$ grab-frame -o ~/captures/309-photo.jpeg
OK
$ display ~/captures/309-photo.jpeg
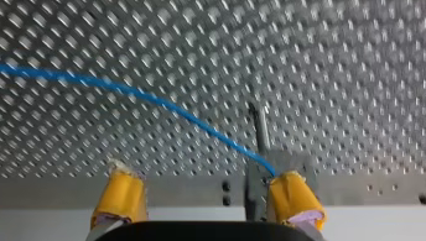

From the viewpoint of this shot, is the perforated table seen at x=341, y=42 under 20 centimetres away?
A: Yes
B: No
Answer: B
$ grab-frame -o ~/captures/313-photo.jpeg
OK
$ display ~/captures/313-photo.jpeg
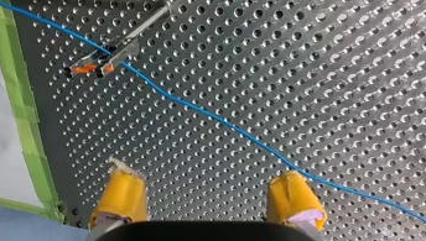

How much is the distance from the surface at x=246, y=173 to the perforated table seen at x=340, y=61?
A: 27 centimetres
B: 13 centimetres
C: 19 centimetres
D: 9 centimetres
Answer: C
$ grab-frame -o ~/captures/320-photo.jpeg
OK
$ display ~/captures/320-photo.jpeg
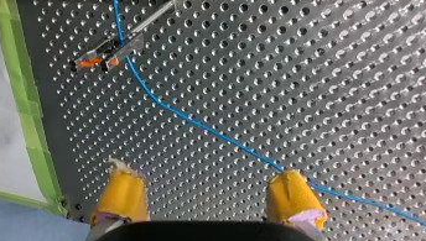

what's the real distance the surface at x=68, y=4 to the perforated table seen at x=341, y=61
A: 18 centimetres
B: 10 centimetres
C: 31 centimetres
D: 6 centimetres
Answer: C
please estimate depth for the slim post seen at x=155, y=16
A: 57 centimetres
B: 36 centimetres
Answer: B
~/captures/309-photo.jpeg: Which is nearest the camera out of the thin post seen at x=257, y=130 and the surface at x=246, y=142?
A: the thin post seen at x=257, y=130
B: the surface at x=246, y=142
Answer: A
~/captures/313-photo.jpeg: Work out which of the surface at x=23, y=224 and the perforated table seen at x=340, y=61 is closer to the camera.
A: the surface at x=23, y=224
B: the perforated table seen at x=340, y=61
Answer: B
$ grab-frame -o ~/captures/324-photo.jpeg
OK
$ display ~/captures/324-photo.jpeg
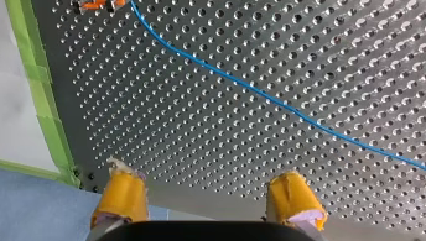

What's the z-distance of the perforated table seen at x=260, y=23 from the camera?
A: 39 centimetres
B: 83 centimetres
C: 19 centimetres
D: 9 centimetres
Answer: A
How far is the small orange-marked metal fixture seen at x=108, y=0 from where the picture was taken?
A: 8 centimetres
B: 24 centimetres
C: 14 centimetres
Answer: B
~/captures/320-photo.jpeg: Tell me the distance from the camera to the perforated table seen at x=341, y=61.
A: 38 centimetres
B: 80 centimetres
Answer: A
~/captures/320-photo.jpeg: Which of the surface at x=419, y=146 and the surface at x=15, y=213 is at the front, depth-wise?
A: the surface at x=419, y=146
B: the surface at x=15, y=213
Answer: A
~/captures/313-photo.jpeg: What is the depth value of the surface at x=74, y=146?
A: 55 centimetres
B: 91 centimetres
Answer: A
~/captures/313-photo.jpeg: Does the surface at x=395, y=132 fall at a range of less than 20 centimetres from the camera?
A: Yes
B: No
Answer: B
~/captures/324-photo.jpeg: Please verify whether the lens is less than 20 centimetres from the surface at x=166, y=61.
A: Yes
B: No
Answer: B
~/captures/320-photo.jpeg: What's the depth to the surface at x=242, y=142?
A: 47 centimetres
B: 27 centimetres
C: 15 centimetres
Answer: A
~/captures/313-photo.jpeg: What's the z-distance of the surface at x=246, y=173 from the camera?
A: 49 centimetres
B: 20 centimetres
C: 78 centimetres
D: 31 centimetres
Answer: A
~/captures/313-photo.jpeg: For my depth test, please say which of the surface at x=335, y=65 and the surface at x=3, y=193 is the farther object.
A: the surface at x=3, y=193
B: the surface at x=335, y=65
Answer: A
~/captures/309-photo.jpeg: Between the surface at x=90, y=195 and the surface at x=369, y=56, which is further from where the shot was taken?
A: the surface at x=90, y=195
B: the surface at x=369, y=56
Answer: A
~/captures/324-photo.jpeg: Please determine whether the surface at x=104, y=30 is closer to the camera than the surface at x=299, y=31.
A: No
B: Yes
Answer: A
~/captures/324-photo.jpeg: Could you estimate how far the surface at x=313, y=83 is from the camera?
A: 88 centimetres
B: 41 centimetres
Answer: B
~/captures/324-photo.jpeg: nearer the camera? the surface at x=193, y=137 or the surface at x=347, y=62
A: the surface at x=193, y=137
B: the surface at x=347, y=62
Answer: B
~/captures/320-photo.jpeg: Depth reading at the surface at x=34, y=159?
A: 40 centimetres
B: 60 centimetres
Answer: B
